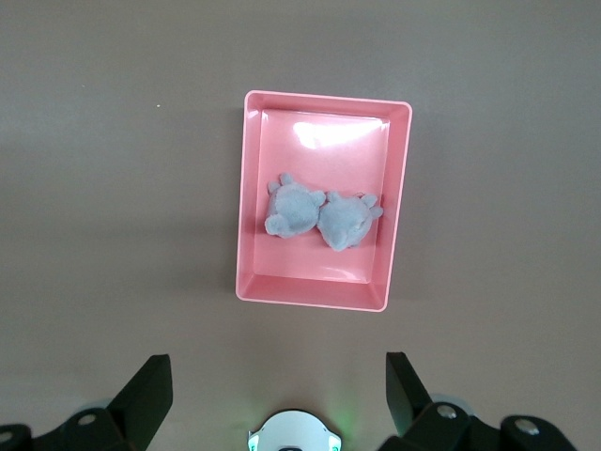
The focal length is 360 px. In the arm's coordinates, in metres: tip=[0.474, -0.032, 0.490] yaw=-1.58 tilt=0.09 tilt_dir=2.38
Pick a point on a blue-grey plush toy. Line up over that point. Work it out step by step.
Blue-grey plush toy: at (293, 213)
Going straight down, the gripper lands at: (309, 215)
Gap right in the image ≈ -0.026 m
Gap up in the image ≈ 0.004 m
Image right, in the arm's axes = (cos(yaw), sin(yaw)) = (cos(-1.58), sin(-1.58)) = (-0.009, -1.000)
Image up, in the arm's axes = (-sin(yaw), cos(yaw)) = (1.000, -0.009)
Move = gap right * image right + gap up * image up = -0.026 * (-0.009, -1.000) + 0.004 * (1.000, -0.009) = (0.004, 0.026) m
Target = tip + move = (0.474, -0.032) + (0.004, 0.026) = (0.478, -0.006) m
Distance to move = sqrt(0.004^2 + 0.026^2) = 0.026 m
Already lined up (within 0.02 m)? 0.026 >= 0.02, so no
